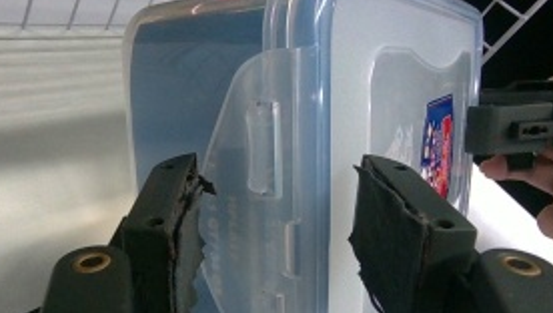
Q: Based on this photo, what's the distance between the spot at pixel x=271, y=231 and the point at x=255, y=185, in m? Answer in JSON.
A: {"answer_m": 0.011}
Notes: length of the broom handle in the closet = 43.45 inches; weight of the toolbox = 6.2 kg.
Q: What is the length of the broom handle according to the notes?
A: The broom handle is 43.45 inches long.
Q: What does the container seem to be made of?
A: It seems to be made of clear plastic.
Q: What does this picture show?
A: It shows a see-through storage container between the black jaws of a gripper, with part of a hand at the right edge.
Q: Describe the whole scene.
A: A clear storage container with a blue tint and a red and blue label sits between two black gripper jaws with ragged pads. White wire racking shows at the top corners, and a pale surface is on the left. At the right edge, part of a hand is visible next to a black device.
